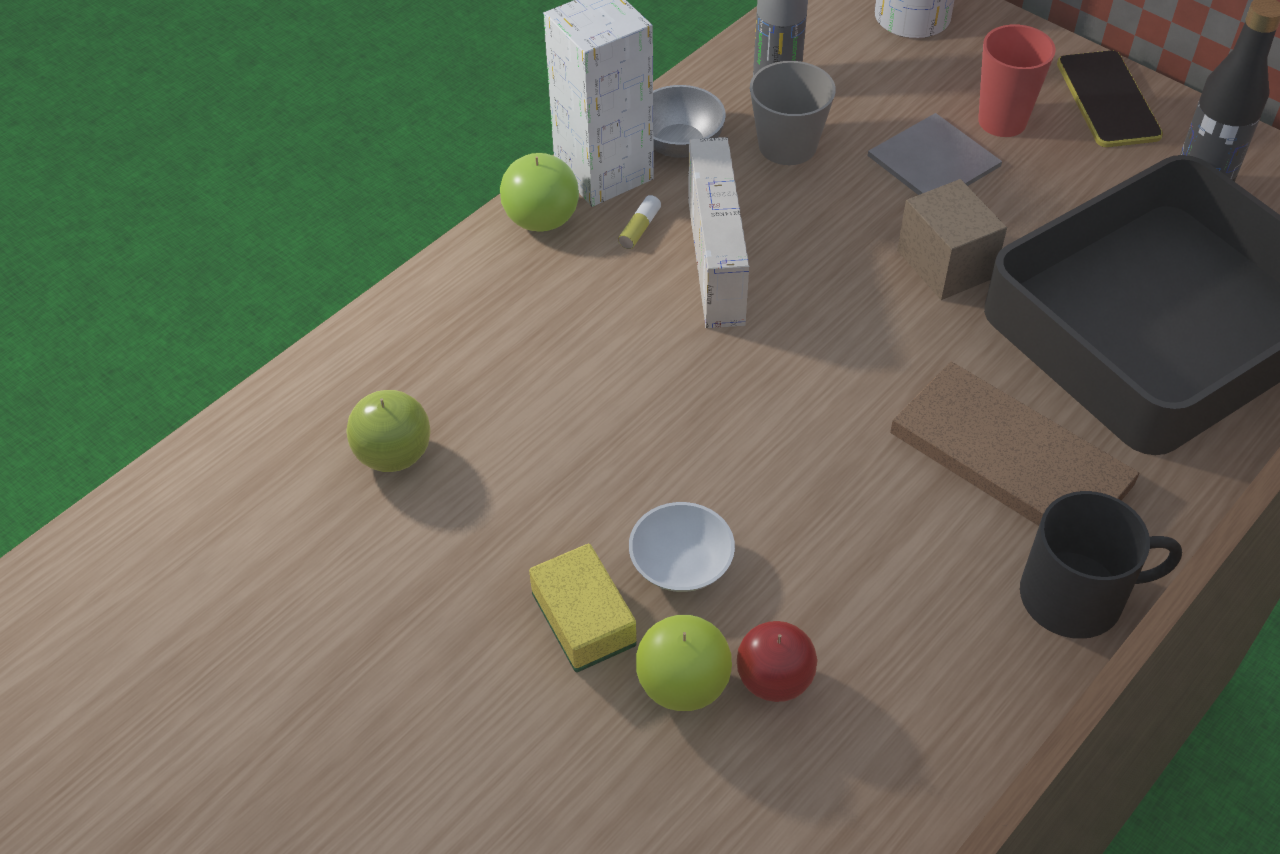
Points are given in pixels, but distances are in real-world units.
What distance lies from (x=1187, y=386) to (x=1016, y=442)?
192mm

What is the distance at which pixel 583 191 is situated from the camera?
1.58 m

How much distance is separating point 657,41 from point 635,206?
69.65 inches

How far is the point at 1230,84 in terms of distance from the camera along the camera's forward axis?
4.746ft

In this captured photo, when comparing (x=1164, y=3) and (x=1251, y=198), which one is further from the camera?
(x=1164, y=3)

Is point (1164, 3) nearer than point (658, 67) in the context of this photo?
Yes

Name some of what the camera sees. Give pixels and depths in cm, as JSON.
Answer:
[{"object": "bowl", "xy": [684, 118], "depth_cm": 164.9}, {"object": "box", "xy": [1005, 445], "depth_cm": 135.0}]

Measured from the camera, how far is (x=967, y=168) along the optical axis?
159.6 centimetres

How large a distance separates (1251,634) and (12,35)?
275.3 cm

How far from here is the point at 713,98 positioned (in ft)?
5.33

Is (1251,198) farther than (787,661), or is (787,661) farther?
(1251,198)

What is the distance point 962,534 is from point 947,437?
3.69 inches

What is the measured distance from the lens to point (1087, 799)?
136.4 cm

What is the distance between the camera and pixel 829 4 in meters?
1.79

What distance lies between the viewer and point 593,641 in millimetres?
1211

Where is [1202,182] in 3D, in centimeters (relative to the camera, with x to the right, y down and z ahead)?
(56.5, -24.6, 151.9)

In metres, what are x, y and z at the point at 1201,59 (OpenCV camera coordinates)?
(0.622, -0.407, 1.676)

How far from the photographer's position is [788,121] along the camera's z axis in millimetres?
1551
